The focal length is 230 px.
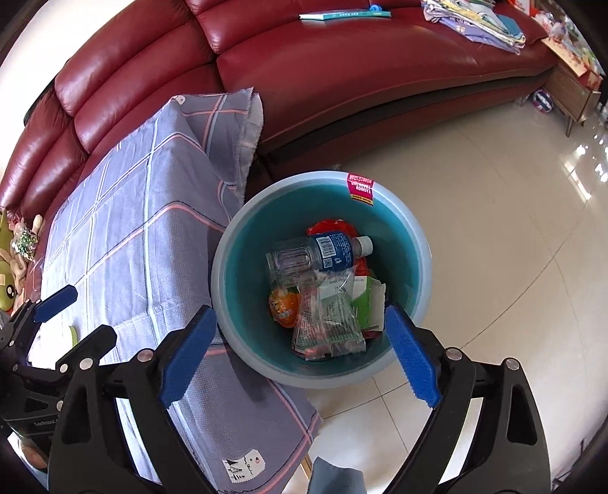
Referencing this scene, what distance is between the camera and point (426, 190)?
26.29 inches

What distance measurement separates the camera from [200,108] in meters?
0.402

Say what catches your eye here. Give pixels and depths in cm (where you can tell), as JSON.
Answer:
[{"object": "book", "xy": [344, 15]}, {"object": "red sofa", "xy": [342, 76], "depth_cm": 39.8}]

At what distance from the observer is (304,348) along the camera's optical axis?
0.263 meters

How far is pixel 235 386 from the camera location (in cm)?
18.8

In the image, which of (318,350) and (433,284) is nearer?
(318,350)

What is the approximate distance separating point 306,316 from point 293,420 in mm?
138

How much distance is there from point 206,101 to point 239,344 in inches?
18.70

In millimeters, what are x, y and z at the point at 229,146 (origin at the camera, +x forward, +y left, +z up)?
(415, 139, 194)

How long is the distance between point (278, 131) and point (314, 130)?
9.8 cm

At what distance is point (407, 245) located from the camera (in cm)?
23.2

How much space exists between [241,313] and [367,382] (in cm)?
45.5

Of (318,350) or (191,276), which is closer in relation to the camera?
(191,276)

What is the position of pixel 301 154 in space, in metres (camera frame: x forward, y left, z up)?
(0.548, -0.001, 0.224)

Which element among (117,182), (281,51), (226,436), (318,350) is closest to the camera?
(226,436)

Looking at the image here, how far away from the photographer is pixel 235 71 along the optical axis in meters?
0.487

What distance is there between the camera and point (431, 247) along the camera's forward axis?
0.606m

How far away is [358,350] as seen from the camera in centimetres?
25.0
